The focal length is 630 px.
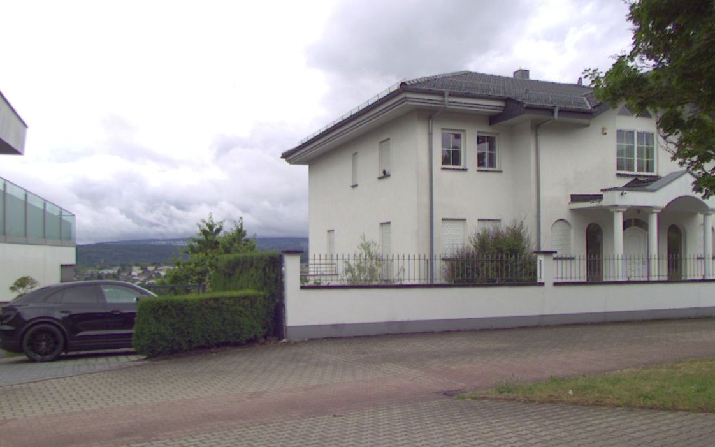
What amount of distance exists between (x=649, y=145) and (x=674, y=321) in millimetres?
9459

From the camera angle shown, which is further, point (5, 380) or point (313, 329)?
point (313, 329)

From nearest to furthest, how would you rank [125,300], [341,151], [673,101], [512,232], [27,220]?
[673,101] < [125,300] < [512,232] < [27,220] < [341,151]

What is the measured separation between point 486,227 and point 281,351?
11.4m

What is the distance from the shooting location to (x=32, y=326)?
40.7ft

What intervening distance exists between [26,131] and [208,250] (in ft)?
28.2

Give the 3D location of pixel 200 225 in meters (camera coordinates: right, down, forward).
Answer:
(-6.93, 0.10, 27.78)

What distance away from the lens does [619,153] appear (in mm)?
22770

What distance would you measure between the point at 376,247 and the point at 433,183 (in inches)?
155

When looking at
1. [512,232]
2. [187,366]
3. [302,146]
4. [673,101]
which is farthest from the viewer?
[302,146]

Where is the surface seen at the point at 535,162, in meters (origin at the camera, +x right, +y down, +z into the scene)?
(5.85, -1.91, 21.13)

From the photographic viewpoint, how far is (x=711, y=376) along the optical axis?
8.02 meters

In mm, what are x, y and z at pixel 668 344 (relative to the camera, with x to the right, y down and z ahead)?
(6035, 2266, 12419)

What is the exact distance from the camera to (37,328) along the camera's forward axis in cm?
1226

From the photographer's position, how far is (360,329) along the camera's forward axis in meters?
13.8

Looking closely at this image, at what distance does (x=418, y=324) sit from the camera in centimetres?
1423

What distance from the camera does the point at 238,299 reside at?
12.4m

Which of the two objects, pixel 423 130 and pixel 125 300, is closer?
pixel 125 300

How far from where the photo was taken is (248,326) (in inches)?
494

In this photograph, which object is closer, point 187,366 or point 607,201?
point 187,366

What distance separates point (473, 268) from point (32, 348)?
482 inches

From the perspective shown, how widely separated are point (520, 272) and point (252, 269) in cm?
878

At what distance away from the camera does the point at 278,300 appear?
13.6 meters
